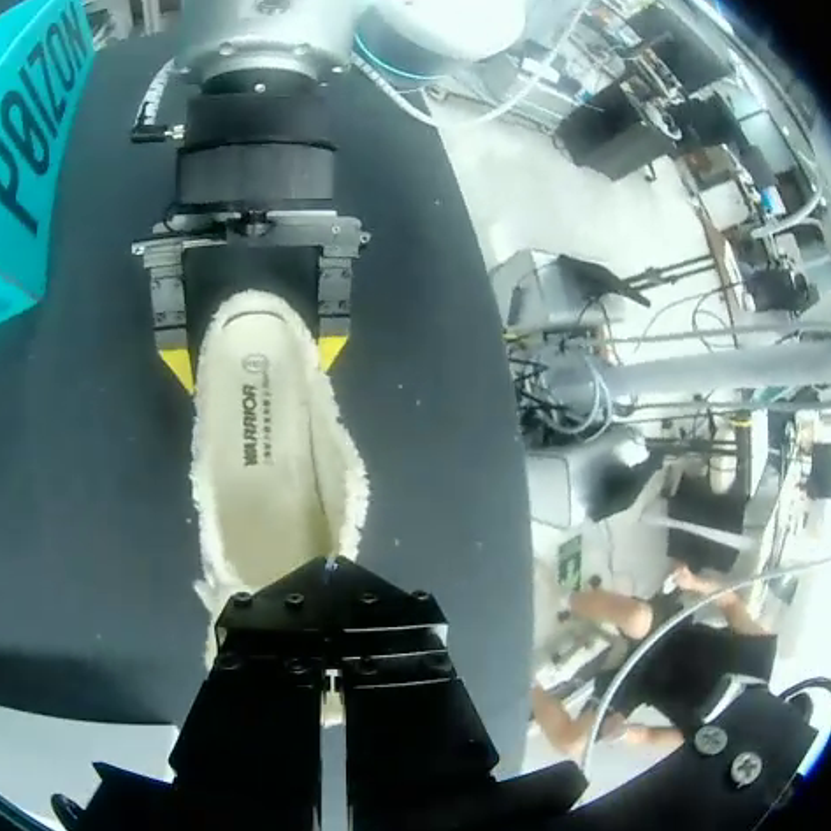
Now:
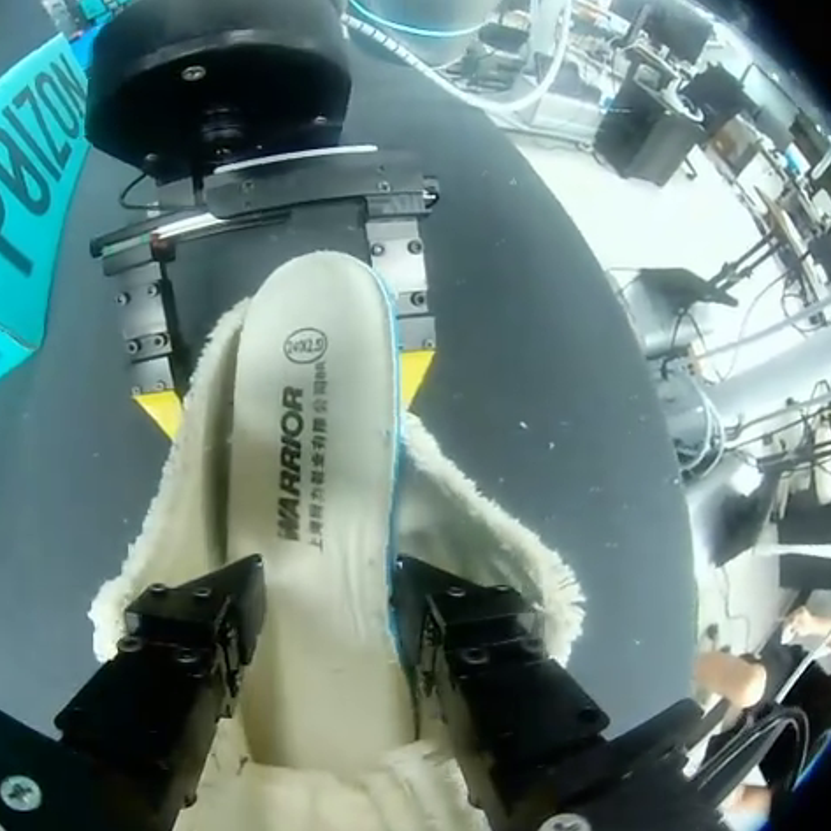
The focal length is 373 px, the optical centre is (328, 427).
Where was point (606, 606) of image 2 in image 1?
[453, 522]
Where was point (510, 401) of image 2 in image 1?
[395, 377]
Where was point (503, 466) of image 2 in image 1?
[385, 418]
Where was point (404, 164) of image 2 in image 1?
[350, 228]
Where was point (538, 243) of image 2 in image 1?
[444, 264]
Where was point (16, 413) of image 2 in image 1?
[19, 354]
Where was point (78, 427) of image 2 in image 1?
[84, 369]
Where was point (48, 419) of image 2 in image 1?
[54, 360]
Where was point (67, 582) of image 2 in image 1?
[71, 491]
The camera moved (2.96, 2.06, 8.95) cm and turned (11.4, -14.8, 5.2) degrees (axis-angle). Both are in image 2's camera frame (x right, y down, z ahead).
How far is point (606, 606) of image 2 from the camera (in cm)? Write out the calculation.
In image 1: (453, 522)
Lens distortion: too large to triangulate
Depth ≈ 13.9 cm
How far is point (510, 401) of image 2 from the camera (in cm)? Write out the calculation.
In image 1: (395, 377)
Lens distortion: too large to triangulate
Depth ≈ 16.6 cm
